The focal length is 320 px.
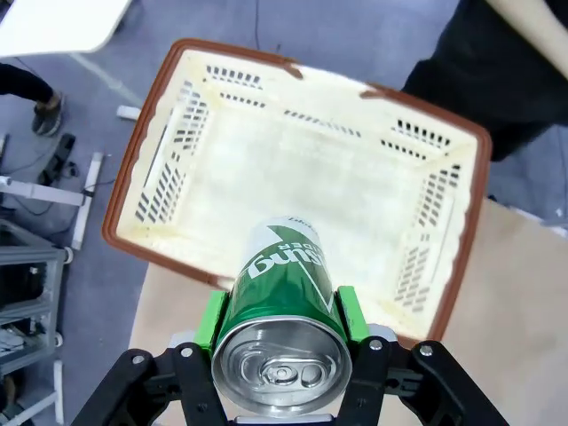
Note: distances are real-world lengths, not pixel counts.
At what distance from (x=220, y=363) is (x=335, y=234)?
0.42m

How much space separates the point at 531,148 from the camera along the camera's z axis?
4.338 ft

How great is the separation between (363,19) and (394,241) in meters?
1.45

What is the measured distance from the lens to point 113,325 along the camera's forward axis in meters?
1.39

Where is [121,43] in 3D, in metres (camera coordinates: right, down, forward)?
(-0.924, -1.005, 1.490)

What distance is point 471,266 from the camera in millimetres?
492

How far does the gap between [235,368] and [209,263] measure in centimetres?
34.3

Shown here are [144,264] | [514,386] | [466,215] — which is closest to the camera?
[466,215]

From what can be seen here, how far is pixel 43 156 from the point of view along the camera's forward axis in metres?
1.48

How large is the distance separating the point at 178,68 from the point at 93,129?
145.9 cm

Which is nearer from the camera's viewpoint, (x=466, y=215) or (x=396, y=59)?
(x=466, y=215)

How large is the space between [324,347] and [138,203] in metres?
0.33

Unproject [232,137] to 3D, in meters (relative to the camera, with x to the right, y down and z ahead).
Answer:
(-0.083, -0.138, 0.523)

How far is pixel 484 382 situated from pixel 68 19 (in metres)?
1.27

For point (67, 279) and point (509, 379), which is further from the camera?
point (67, 279)

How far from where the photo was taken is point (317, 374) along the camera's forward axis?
109 millimetres

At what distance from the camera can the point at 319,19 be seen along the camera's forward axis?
1.45 metres

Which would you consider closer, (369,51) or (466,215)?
(466,215)

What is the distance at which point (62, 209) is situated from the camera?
1.46 metres

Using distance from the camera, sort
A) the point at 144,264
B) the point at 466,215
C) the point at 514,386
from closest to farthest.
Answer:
the point at 466,215, the point at 514,386, the point at 144,264

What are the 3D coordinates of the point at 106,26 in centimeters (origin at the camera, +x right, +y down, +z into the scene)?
(-40.8, -45.0, 57.4)

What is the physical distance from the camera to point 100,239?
141.8cm

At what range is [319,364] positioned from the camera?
0.354ft
